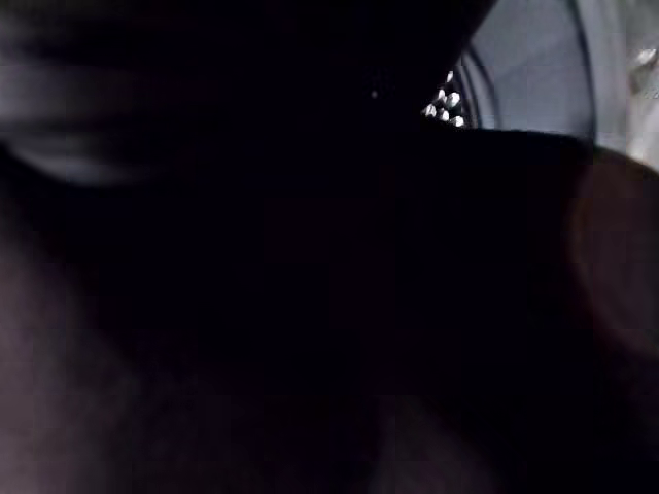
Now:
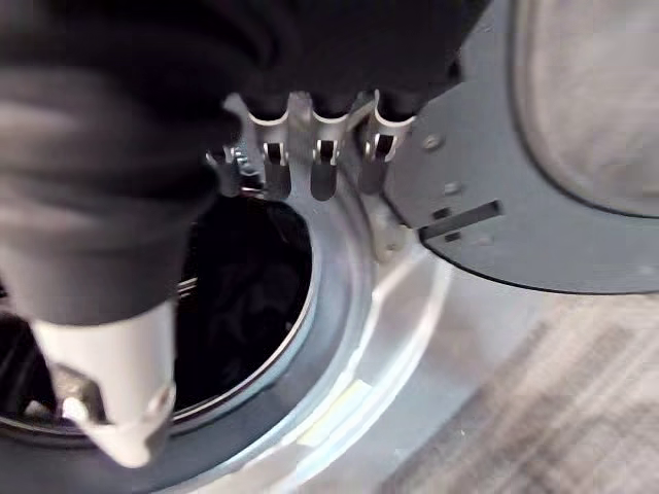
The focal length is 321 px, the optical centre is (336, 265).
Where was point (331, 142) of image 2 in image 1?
moved
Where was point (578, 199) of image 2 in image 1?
moved
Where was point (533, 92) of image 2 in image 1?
moved
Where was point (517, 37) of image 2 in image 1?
moved
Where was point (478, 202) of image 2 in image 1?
moved
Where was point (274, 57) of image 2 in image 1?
moved
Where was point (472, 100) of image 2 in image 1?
moved
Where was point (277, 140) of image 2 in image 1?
moved
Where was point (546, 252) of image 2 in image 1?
moved
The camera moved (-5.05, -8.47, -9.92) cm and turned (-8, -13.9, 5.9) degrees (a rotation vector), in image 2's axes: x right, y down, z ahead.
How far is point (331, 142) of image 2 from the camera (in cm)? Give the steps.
In image 1: it moved, so can't triangulate
Estimated depth ≈ 13.0 cm
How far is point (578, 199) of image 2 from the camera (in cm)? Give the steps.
In image 1: it moved, so can't triangulate
Estimated depth ≈ 5.0 cm
